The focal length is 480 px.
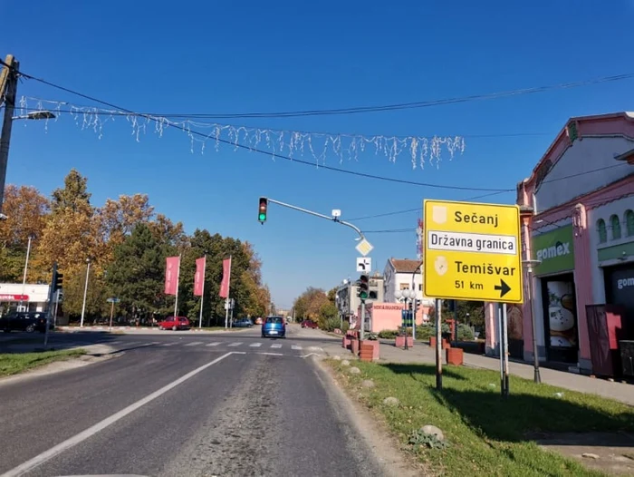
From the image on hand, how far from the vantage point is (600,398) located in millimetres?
10188

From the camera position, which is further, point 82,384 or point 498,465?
point 82,384

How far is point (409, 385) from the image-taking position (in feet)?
35.7

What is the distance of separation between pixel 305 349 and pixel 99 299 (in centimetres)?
3797

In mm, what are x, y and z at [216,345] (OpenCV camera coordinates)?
(-5626, 5982, 26734)

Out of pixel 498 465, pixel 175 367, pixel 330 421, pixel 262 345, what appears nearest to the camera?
pixel 498 465

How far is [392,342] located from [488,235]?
103ft

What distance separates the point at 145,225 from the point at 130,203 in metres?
7.07

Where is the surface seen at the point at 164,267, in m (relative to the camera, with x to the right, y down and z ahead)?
(-19.86, 3.83, 61.91)

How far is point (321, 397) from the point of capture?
10.3 meters

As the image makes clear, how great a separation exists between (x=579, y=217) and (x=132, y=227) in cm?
6165

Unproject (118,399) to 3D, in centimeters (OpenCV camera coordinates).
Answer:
(-377, 304, 901)

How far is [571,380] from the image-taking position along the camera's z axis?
44.8 feet

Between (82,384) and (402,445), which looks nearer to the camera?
(402,445)

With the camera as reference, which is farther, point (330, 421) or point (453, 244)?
point (453, 244)

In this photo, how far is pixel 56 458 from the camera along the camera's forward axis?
5.26 metres

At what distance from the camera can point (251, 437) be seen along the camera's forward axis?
657cm

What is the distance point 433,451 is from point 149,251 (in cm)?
5949

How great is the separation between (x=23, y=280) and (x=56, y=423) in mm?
66002

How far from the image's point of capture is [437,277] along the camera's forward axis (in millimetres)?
10188

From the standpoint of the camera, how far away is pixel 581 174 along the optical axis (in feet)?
55.7

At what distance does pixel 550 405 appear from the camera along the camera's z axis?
352 inches

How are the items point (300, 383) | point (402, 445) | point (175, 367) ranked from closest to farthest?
point (402, 445)
point (300, 383)
point (175, 367)
